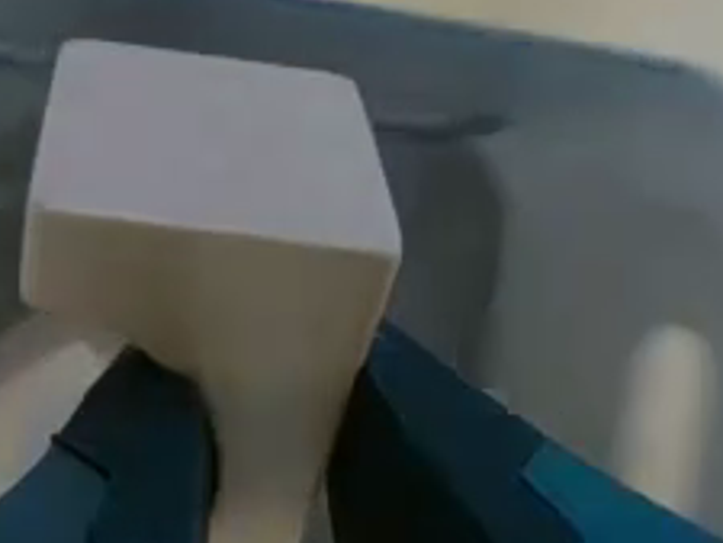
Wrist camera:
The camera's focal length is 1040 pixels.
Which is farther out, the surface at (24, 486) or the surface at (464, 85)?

the surface at (464, 85)

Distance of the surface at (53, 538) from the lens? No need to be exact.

6 cm

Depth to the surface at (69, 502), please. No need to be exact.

6 cm

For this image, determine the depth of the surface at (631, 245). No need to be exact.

29 cm

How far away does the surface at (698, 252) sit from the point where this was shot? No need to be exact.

30 cm

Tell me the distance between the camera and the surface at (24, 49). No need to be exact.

23 cm

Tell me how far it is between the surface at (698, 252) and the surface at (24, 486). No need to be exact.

26 cm

